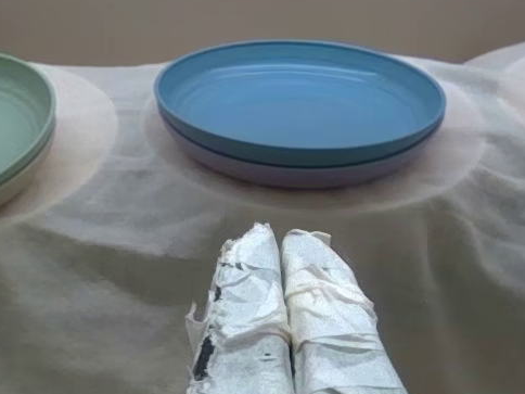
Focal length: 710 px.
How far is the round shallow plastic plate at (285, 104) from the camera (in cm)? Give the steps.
Real size ≈ 19.3 cm
Opposite edges: (158, 104), (445, 104)
Apparent size = 445 − 158 = 287 px
Depth = focal length × real size ÷ apparent size = 710 × 19.3 ÷ 287 = 47.7 cm
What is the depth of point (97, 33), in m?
0.672
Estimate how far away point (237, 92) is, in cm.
51.7
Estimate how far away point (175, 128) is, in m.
0.446
